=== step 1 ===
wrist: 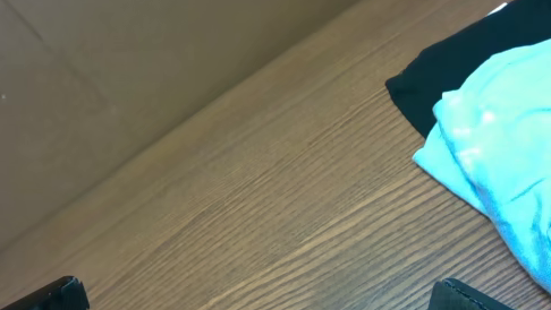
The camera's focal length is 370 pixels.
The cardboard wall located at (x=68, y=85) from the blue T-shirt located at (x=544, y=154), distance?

Roughly 56.8 centimeters.

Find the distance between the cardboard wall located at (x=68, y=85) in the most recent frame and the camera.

Roughly 53.0 centimeters.

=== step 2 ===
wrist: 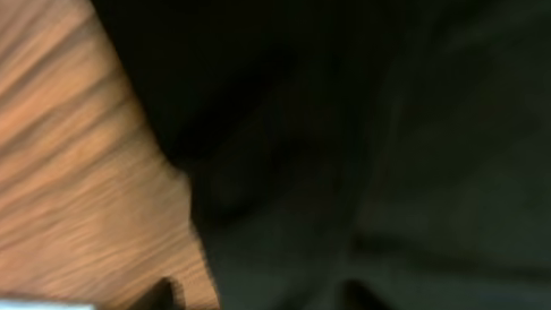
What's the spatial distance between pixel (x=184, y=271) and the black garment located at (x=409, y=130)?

Roughly 10.1 centimeters.

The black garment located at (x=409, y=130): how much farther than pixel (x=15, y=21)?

Roughly 2.8 centimeters.

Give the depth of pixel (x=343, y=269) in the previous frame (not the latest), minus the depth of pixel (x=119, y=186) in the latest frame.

15.9 centimeters.

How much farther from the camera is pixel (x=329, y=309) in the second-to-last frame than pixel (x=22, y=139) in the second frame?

15.6 centimeters.

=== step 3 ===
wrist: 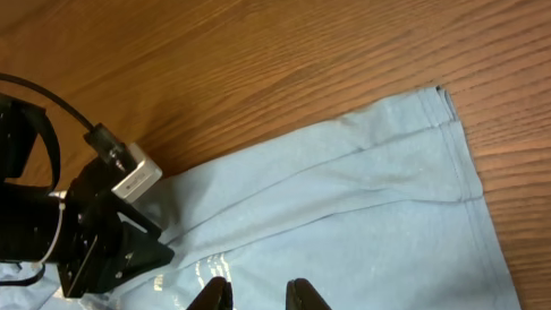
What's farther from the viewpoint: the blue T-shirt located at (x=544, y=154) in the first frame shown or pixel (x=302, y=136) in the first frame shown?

Pixel (x=302, y=136) in the first frame shown.

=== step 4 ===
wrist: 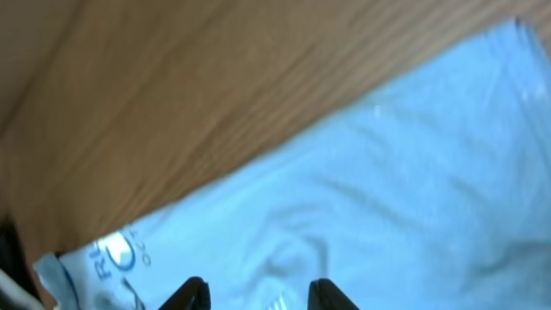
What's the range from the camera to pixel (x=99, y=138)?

Roughly 47.7 centimeters.

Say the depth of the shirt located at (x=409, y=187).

Roughly 27.1 centimeters.

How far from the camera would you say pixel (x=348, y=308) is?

Roughly 7.4 centimeters.

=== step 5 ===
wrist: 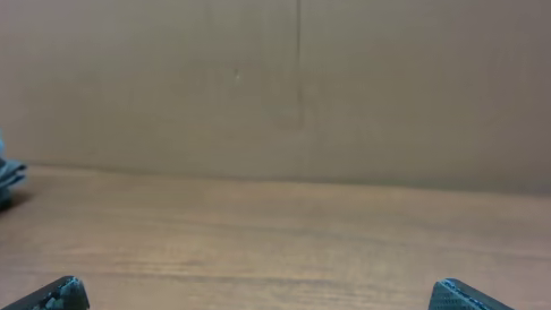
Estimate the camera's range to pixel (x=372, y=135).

Roughly 59.5 centimeters.

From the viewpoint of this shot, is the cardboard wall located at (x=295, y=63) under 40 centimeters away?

No.

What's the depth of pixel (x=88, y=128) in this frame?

Roughly 71.8 centimeters.

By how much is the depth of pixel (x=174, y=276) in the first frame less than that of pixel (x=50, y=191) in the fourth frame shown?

20.5 centimeters.

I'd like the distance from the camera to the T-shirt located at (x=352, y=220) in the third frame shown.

Roughly 33.4 centimeters.

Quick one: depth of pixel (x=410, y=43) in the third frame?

Roughly 33.0 centimeters.

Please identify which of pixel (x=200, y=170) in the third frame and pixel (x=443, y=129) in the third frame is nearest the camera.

Pixel (x=443, y=129) in the third frame.

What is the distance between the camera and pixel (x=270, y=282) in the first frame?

Roughly 29.7 centimeters.

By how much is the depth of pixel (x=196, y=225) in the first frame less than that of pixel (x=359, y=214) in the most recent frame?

14.1 centimeters.

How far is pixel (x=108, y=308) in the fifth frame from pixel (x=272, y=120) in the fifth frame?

Roughly 37.1 centimeters.

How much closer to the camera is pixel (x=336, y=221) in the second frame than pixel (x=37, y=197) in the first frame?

47.5 centimeters.

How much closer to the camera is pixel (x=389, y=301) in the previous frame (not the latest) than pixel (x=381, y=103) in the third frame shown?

4.9 centimeters.

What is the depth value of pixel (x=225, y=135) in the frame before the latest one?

Roughly 36.0 centimeters.

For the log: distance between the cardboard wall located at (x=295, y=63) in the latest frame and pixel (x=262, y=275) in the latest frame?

Roughly 32.0 centimeters.

